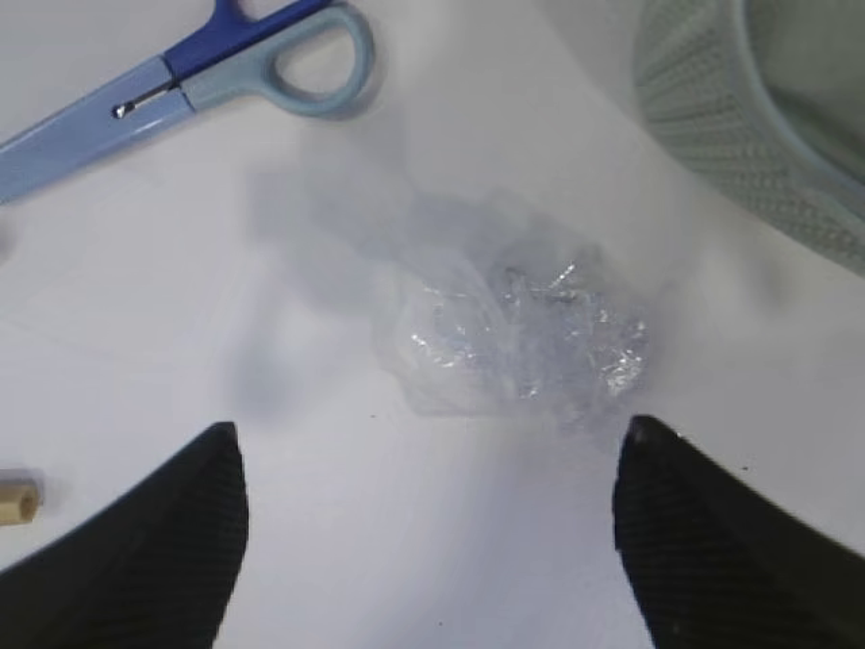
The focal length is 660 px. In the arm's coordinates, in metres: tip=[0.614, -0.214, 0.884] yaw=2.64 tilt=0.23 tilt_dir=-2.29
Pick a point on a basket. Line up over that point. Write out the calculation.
Basket: pixel (757, 122)
Going straight down, the gripper lands at: (408, 322)
Gap right in the picture ≈ 0.058 m
Gap up in the picture ≈ 0.057 m
Picture right, in the arm's axes = (cos(yaw), sin(yaw)) = (cos(2.64), sin(2.64)) = (-0.877, 0.481)
Picture up, in the arm's axes = (-sin(yaw), cos(yaw)) = (-0.481, -0.877)
Move = gap right × picture right + gap up × picture up = 0.058 × (-0.877, 0.481) + 0.057 × (-0.481, -0.877) = (-0.078, -0.022) m
Goal = tip + move = (0.614, -0.214) + (-0.078, -0.022) = (0.536, -0.236) m
Distance to move = √((-0.078)² + (-0.022)²) = 0.081 m
Lined up already (within 0.02 m)? 0.081 ≥ 0.02, so no
